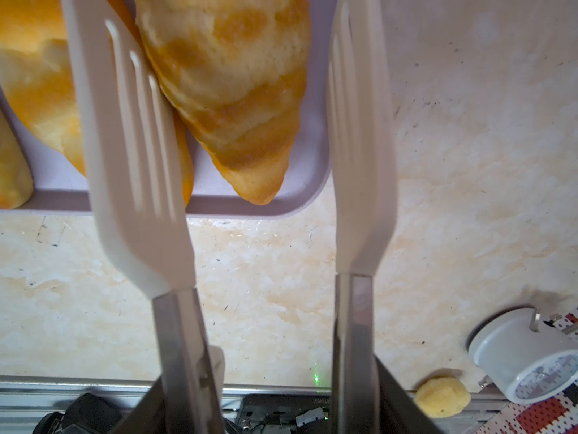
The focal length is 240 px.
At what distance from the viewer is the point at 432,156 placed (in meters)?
0.171

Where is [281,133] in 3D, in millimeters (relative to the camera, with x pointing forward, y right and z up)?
(107, -4, 34)

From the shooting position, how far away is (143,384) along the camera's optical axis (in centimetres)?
24.2

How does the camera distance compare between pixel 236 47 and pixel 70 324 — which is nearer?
pixel 236 47

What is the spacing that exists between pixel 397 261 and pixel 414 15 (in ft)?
0.528

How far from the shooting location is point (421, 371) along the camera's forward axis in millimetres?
312

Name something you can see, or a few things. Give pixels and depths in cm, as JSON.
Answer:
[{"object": "small croissant", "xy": [232, 94], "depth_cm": 8.9}]

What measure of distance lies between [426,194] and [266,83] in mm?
148

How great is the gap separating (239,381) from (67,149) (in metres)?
0.260

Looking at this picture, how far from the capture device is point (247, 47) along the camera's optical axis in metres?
0.082

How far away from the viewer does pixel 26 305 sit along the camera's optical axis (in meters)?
0.173

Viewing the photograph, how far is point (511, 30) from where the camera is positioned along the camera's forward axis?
141 millimetres

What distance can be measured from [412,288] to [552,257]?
0.134m

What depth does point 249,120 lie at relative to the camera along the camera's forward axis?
97 mm

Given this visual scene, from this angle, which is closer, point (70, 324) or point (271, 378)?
point (70, 324)

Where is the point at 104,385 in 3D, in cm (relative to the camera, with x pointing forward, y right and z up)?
(23.2, -18.4, -15.7)

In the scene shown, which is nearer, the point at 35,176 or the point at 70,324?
the point at 35,176

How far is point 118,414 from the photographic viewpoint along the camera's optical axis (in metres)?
0.249
